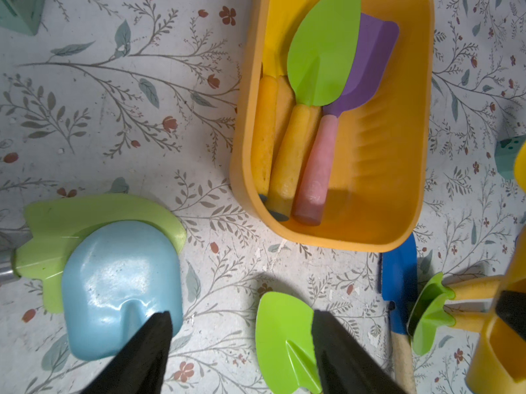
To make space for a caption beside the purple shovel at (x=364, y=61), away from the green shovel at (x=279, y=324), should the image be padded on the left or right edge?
right
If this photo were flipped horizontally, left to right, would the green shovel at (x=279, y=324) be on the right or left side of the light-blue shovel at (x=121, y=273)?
left
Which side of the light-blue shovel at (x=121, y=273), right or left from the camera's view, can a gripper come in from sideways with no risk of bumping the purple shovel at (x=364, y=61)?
left
